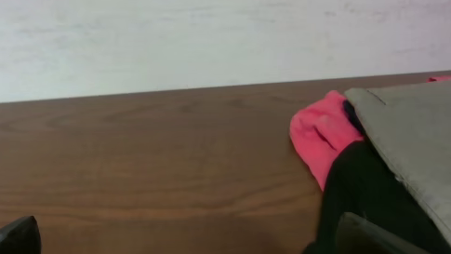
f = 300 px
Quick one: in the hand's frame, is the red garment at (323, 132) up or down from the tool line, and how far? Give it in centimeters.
Down: 10.8 cm
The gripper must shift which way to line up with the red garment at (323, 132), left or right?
Right
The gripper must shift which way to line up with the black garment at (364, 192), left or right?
Right
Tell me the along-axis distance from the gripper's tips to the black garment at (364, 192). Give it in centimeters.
18.5 cm
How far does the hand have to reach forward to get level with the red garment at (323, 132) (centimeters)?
31.3 cm
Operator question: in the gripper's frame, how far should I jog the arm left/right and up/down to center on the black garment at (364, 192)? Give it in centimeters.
Right: 18.5 cm, then down: 11.6 cm
